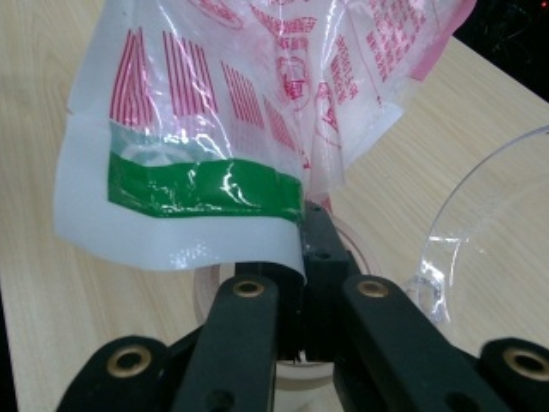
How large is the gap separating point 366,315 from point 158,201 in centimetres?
4.9

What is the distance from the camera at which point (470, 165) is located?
1.215 feet

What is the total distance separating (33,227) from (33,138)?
9.1 centimetres

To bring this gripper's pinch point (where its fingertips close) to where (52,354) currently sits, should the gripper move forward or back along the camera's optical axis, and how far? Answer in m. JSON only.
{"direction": "forward", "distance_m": 0.088}

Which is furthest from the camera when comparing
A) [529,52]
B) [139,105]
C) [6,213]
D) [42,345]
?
[529,52]

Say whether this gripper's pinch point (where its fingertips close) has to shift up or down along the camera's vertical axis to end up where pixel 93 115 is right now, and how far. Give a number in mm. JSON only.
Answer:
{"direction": "up", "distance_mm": 27}

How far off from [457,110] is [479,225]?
1.096 feet

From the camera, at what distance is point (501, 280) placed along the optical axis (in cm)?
29.0

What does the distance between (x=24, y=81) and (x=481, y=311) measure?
0.428 m

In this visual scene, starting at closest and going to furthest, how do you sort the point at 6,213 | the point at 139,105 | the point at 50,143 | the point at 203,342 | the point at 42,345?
the point at 203,342
the point at 139,105
the point at 42,345
the point at 6,213
the point at 50,143

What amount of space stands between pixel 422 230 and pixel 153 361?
11.12 inches

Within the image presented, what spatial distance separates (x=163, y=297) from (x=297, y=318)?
0.550ft

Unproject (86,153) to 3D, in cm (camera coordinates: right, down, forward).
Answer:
(-4.2, -1.2, 8.0)

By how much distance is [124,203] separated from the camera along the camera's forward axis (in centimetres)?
8.0

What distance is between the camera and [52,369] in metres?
0.196

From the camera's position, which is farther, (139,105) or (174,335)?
(174,335)

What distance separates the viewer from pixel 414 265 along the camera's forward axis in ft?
0.929

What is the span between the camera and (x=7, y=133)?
0.293m

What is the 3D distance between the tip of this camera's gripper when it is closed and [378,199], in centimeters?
22.3

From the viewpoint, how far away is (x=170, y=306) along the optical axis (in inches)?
9.01

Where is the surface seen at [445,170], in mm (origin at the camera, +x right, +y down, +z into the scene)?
(160, -33, 358)

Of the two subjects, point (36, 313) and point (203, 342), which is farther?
point (36, 313)

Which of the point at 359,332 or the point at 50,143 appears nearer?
the point at 359,332

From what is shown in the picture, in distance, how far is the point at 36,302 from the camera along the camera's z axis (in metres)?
0.215

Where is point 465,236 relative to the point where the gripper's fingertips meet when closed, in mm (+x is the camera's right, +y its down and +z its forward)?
(69, 5, 33)

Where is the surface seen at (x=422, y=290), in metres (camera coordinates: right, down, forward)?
(0.056, 0.032, 0.143)

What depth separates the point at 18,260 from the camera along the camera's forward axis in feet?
0.753
